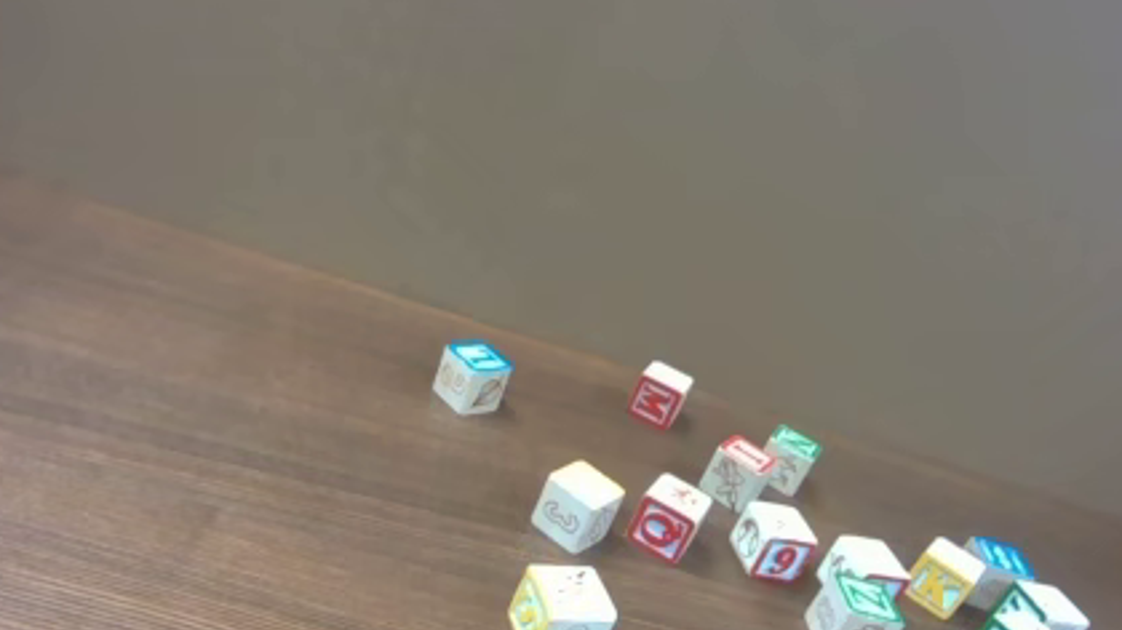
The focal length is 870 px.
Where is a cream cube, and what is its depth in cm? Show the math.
Location: (773, 540)
Opposite edges: (737, 522), (805, 559)
Size in the image = √((805 − 737)² + (559 − 522)²) = 77 px
Physical size ≈ 3.9 cm
Distance from the camera = focal length × physical size / size in the image = 870 × 3.9 / 77 = 44.1 cm
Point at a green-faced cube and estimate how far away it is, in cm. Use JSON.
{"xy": [856, 620], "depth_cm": 40.6}
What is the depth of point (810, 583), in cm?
46.6
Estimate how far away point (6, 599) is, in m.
0.293
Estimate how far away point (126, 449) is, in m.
0.381
